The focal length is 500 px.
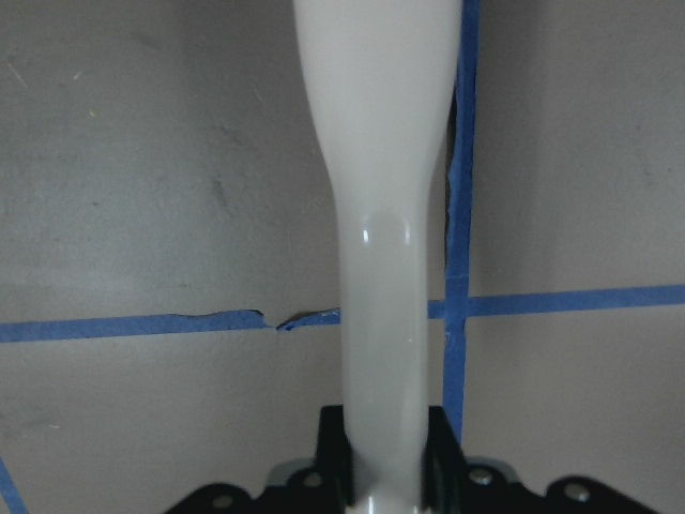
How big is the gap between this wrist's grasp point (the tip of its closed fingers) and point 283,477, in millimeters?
53

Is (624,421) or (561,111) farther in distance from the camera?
(624,421)

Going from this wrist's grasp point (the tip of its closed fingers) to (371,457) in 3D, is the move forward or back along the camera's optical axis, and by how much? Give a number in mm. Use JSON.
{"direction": "back", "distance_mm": 25}

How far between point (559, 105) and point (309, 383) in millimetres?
158

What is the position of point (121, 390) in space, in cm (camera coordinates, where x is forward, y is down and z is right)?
(23.6, 6.3, -10.6)

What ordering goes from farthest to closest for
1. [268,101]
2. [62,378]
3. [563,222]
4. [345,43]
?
1. [62,378]
2. [563,222]
3. [268,101]
4. [345,43]

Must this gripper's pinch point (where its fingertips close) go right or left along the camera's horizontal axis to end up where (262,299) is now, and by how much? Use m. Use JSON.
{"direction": "left", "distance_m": 0.047}

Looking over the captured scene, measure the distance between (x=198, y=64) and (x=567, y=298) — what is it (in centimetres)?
17.4

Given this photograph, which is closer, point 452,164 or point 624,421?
point 452,164

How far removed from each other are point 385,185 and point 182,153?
0.304ft

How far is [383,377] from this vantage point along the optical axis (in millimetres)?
134

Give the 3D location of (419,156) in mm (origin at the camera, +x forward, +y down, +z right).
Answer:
(131, -27, 20)

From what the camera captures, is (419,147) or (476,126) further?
(476,126)

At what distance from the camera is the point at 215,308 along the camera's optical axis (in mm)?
216

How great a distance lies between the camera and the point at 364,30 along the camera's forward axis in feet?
0.411

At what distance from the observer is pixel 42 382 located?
0.770 feet

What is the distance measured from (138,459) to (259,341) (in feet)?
0.333

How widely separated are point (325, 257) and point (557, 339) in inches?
4.36

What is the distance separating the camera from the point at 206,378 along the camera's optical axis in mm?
233

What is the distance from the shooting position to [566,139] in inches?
7.20

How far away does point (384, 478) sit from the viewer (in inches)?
5.33

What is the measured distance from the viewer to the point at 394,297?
132mm

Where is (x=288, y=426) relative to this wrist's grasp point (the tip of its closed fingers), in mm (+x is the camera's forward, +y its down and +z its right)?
(86, 25, -40)

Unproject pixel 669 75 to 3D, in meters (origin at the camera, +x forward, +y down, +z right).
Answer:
(0.173, -0.064, 0.114)

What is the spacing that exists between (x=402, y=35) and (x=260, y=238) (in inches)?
4.03

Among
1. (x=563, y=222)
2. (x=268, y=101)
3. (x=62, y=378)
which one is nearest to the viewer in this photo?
(x=268, y=101)

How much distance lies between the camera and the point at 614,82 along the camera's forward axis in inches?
6.84
